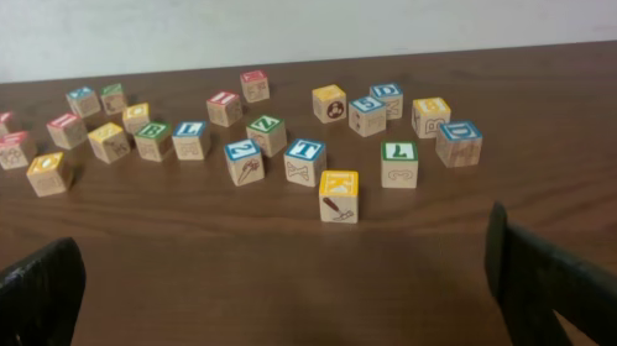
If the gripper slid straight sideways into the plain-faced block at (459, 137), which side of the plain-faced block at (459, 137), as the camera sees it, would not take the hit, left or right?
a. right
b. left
a
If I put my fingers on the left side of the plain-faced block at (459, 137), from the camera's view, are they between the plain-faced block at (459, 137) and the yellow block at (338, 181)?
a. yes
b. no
a
